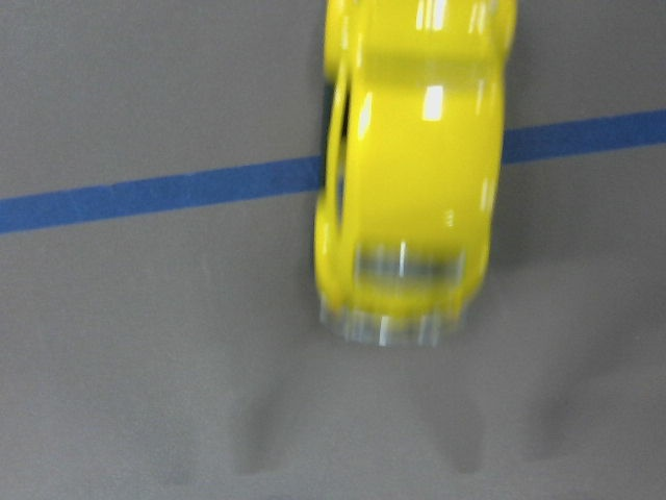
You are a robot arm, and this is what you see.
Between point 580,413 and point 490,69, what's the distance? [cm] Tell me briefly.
As the crow flies, point 580,413 to point 490,69 is 11.5cm.

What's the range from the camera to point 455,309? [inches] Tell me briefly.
The camera sees point 455,309 at a depth of 4.8in.

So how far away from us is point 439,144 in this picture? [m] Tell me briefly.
Measured from the camera, point 439,144 is 0.108m away.

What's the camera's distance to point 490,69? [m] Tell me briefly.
Seen from the camera, point 490,69 lies at a depth of 0.109m.

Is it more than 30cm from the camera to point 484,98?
no

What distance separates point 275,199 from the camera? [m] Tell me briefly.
Point 275,199 is at a depth of 0.147m.

